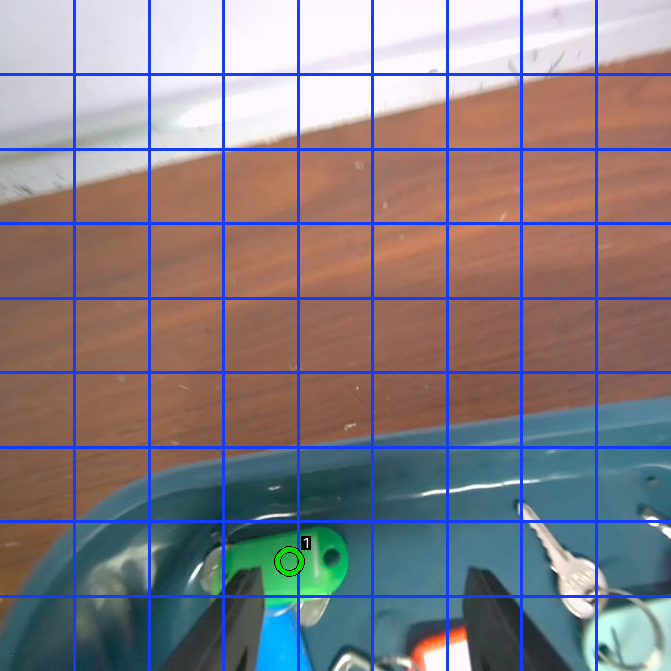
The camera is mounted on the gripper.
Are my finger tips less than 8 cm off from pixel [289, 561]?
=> Yes.
